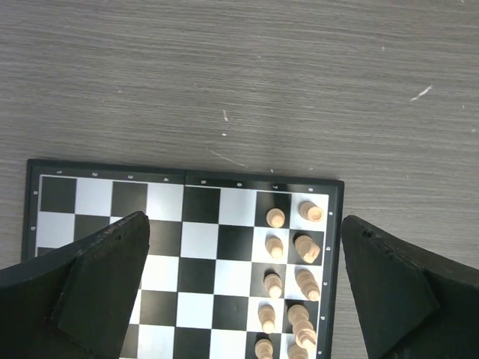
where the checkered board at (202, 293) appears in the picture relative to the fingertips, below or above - below
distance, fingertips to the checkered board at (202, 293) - 166mm
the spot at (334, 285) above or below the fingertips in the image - below
